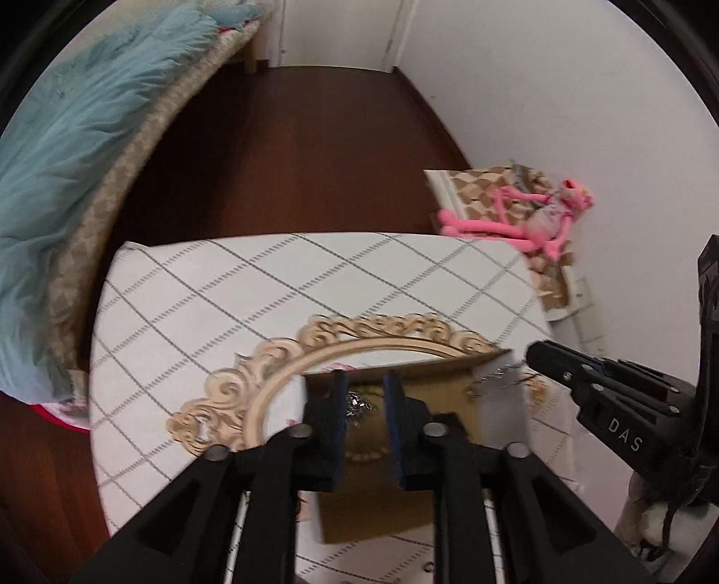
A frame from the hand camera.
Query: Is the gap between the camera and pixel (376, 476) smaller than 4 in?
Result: No.
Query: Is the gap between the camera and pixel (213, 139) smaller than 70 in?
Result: Yes.
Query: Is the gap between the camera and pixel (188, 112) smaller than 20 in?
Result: No.
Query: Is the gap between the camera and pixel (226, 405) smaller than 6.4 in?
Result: No.
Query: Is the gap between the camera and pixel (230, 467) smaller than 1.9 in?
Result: No.
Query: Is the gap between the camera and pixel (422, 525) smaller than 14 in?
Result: Yes.
